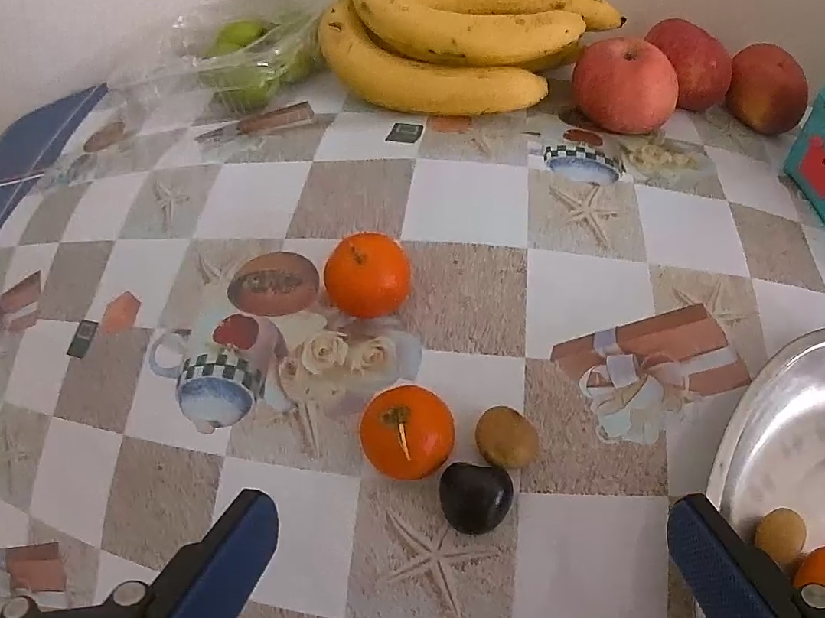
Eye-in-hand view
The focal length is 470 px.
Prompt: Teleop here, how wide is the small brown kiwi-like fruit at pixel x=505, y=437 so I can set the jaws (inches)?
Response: 1.0 in

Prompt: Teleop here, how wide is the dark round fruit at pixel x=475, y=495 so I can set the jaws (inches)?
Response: 1.1 in

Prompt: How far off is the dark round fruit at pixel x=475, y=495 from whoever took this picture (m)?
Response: 0.170 m

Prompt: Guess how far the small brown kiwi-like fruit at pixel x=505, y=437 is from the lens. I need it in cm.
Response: 18.0 cm

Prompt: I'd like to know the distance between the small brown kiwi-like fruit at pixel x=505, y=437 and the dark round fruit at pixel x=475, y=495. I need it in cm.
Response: 2.5 cm

